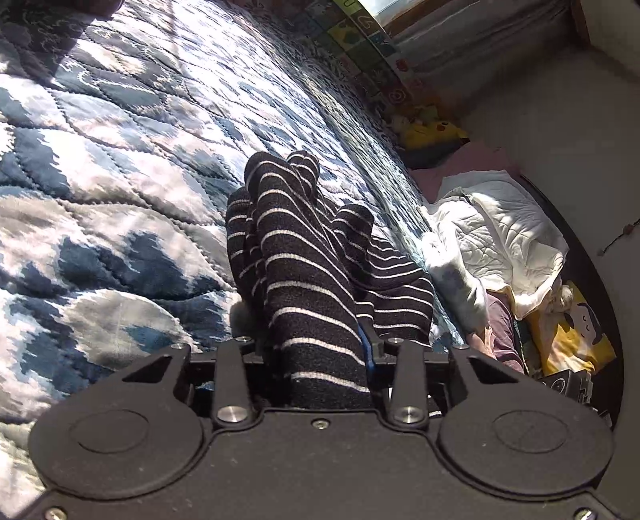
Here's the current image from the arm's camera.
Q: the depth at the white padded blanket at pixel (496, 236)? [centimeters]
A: 91.2
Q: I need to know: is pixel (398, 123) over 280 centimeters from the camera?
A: no
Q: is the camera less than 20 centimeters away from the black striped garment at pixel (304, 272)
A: yes
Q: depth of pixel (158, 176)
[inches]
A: 5.9
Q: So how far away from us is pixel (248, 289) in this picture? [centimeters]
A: 14.2
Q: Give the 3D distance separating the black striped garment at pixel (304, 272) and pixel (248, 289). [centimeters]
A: 4.0
